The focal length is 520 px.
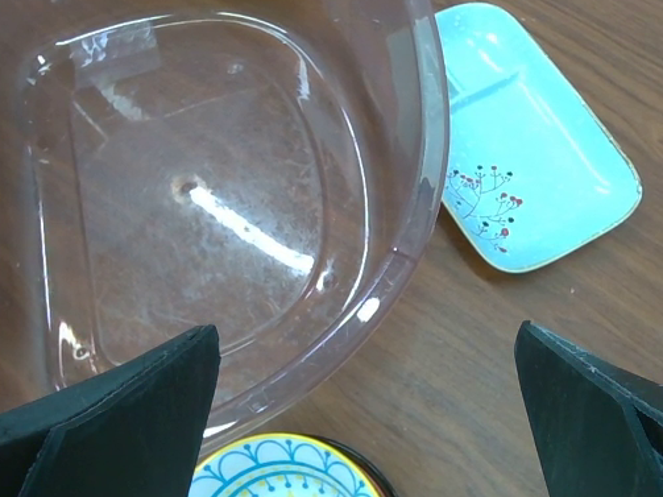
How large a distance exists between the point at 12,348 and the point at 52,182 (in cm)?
13.3

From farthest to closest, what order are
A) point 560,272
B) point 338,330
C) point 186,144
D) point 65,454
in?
point 186,144 > point 560,272 > point 338,330 > point 65,454

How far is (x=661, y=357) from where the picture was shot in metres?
0.335

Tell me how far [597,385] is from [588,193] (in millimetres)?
316

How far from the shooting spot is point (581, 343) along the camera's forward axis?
34.5cm

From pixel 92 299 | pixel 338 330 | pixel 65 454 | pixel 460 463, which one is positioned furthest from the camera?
pixel 92 299

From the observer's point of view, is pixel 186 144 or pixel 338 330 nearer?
pixel 338 330

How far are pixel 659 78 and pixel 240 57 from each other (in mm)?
349

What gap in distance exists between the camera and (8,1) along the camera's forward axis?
0.502 meters

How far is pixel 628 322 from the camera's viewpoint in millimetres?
346

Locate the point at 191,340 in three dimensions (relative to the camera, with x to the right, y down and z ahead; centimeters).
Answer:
(-3.4, 2.3, 13.0)

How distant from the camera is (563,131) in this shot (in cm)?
38.5

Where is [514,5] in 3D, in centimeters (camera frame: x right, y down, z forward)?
(15.9, -21.1, 44.7)

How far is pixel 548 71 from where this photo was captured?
39.2 centimetres

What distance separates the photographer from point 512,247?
0.361m

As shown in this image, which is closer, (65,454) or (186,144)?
(65,454)

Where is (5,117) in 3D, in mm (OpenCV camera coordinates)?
(-273, -109, 458)

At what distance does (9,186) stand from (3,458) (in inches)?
17.17

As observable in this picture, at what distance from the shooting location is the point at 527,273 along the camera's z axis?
36.5cm

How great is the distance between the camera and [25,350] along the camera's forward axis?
0.386 meters

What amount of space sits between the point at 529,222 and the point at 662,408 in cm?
30.7

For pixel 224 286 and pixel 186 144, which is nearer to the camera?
pixel 224 286

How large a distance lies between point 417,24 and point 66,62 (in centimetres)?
35.2
